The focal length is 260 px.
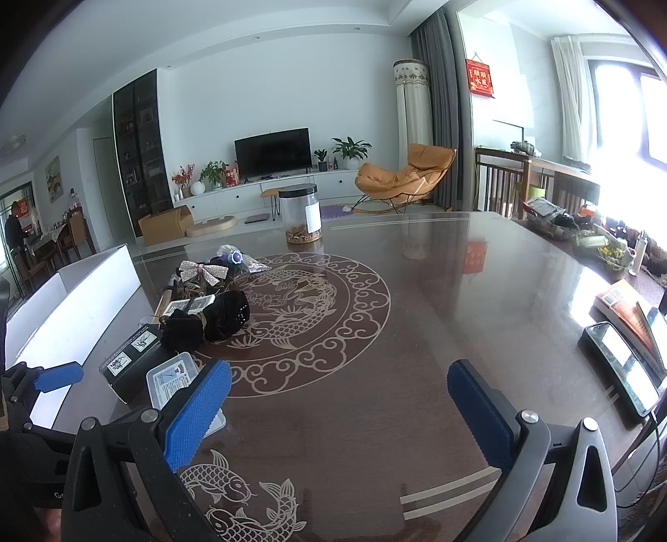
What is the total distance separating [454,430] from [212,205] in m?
3.261

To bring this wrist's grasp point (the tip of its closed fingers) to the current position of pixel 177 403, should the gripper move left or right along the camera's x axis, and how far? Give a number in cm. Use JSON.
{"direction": "left", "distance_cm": 5.8}

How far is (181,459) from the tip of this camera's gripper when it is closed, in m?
0.091

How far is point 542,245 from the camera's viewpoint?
0.467 metres

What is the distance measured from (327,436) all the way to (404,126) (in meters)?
3.004

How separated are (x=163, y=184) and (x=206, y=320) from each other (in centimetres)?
344.2

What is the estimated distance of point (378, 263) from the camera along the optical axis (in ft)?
1.432

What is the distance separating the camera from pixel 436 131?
226.9cm

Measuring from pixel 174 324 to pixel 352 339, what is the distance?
209 millimetres

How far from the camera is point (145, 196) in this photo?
263.3 centimetres

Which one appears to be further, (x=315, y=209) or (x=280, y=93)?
(x=280, y=93)

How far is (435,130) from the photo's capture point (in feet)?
7.489

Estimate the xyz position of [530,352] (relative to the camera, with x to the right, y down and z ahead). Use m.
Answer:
(0.222, 0.077, 0.228)

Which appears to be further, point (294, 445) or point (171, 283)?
point (171, 283)

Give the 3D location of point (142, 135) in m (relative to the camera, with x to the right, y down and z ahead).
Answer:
(-2.583, -1.972, 2.192)

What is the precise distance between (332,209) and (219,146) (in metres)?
1.651

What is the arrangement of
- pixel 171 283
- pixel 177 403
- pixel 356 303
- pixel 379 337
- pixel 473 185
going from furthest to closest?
pixel 473 185, pixel 171 283, pixel 356 303, pixel 379 337, pixel 177 403

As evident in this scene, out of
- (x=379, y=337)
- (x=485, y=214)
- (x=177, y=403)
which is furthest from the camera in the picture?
(x=485, y=214)

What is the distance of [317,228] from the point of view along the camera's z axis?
55.1 cm

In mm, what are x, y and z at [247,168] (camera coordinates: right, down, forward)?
(-1098, -1408, 2734)

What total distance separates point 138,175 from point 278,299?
368.9 cm

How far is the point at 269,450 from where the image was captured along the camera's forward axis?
17.3 cm

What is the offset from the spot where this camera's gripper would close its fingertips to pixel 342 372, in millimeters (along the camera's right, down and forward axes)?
(3, 50, 115)

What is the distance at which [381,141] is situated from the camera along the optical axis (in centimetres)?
270.0

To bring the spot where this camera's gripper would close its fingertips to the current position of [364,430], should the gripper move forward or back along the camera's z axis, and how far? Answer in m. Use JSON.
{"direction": "forward", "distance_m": 0.058}

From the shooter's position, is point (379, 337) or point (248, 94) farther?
point (248, 94)

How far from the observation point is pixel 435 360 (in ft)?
0.802
